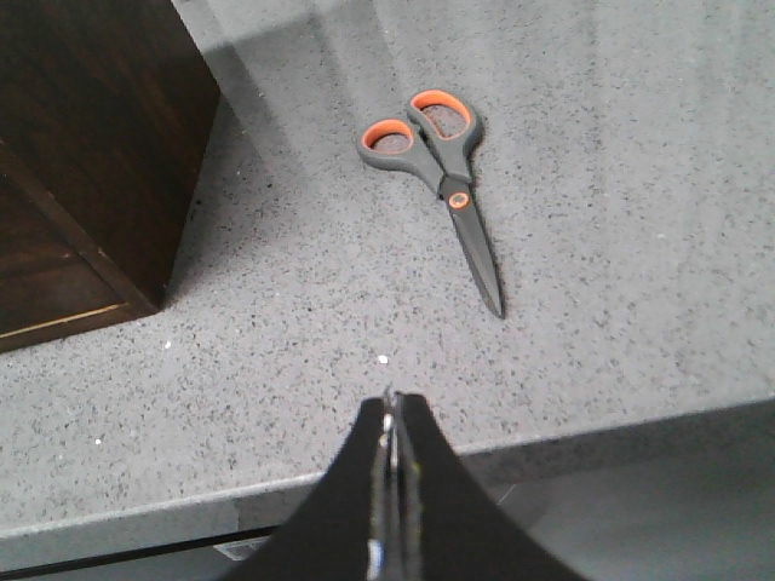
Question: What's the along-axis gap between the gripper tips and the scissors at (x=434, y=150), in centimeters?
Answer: 27.5

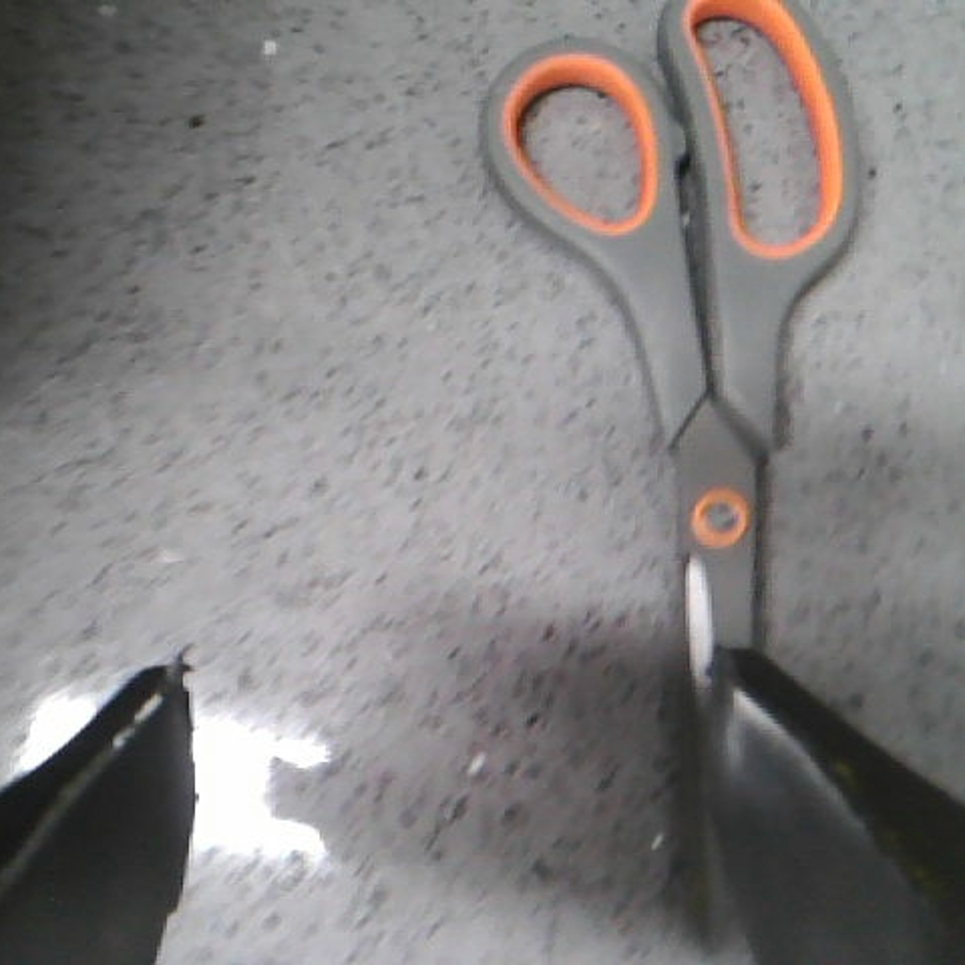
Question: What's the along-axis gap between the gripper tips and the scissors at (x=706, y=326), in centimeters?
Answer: 10.6

